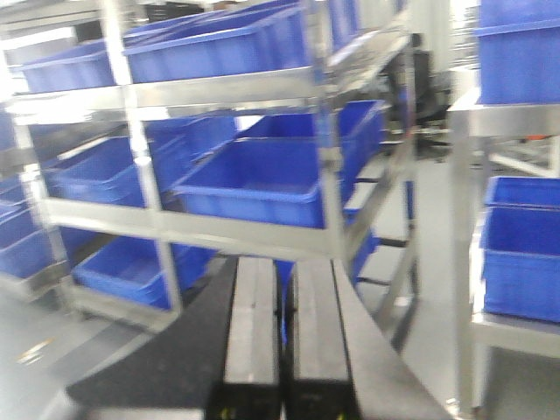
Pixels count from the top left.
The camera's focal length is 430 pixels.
<question>Depth to pixel (40,110), please.</question>
<answer>Approx. 159.2 centimeters.</answer>
<question>Quick one: depth of pixel (378,389)?</question>
<answer>Approx. 6.7 centimeters.</answer>
<question>I'd like to know the distance between pixel (378,389) and pixel (286,17).</question>
<answer>Approx. 119.3 centimeters.</answer>
